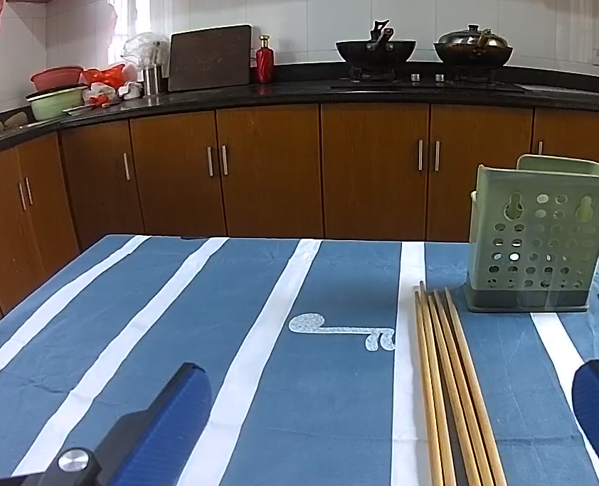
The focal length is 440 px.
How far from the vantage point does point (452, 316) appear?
0.369 m

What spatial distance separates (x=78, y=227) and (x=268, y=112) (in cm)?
100.1

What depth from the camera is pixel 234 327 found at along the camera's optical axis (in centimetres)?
38.9

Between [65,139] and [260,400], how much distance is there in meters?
1.717

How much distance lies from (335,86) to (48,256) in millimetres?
1313

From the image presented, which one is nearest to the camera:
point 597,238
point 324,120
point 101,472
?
point 101,472

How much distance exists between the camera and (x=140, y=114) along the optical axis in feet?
4.975

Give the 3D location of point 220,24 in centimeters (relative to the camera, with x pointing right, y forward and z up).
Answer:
(-41.7, 186.7, 101.7)

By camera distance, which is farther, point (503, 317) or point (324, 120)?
point (324, 120)

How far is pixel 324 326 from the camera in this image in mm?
382

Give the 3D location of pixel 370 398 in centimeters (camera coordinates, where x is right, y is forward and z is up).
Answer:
(4.7, 29.2, -11.0)

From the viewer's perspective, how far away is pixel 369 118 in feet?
4.572

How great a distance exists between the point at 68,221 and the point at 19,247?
13.23 inches

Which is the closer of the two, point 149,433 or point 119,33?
point 149,433

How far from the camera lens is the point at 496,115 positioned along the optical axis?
1.312m

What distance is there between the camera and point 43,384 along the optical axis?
0.319 metres

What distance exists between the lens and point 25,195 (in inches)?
56.21

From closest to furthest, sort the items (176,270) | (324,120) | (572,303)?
(572,303) → (176,270) → (324,120)

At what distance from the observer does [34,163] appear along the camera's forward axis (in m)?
1.471

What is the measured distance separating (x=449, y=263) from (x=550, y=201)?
166mm

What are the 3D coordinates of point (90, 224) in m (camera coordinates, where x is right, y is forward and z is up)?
(-0.915, 1.744, 0.081)

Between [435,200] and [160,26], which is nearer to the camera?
[435,200]

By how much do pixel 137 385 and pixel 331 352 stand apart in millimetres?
162
